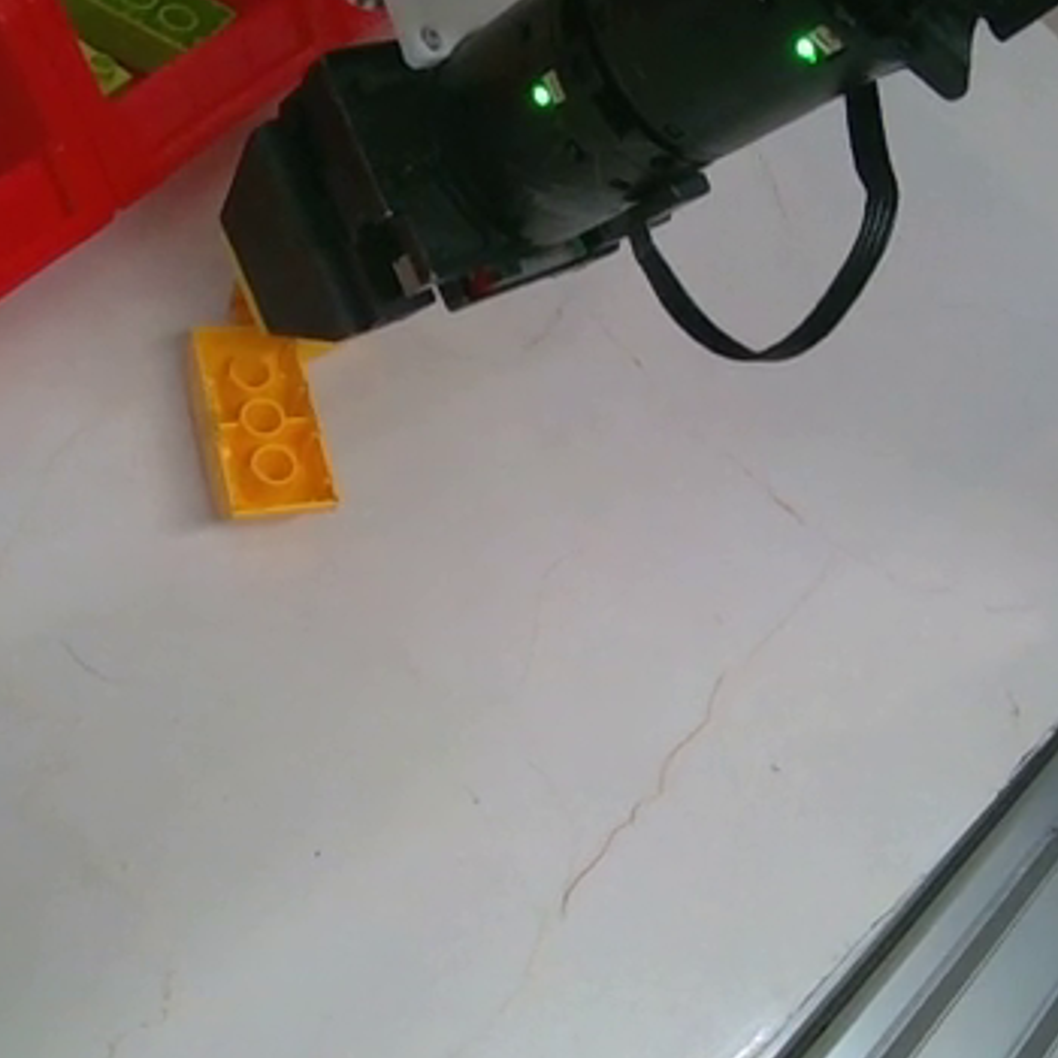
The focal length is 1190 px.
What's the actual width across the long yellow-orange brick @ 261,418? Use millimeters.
33 millimetres.

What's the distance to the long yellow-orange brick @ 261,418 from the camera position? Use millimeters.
349 millimetres.

